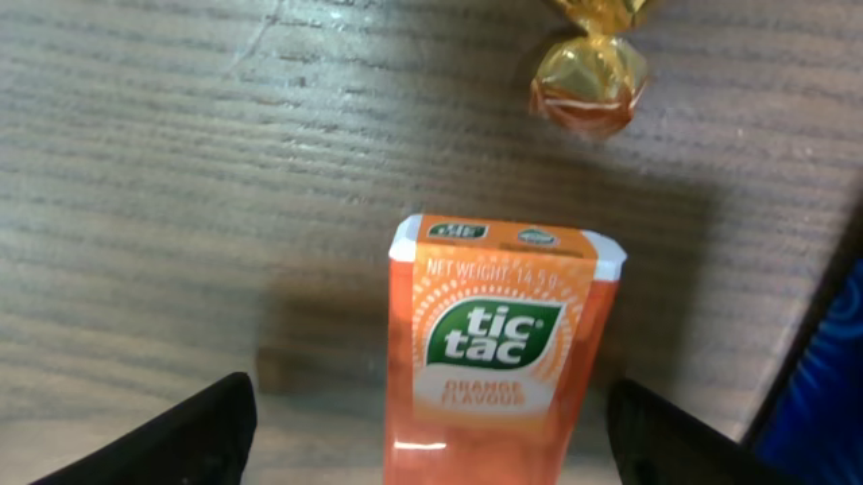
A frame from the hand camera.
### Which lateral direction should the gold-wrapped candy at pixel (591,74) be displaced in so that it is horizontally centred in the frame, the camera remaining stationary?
Left.

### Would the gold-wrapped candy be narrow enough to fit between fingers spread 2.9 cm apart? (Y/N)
Y.

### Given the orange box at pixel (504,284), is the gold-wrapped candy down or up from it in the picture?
Up.

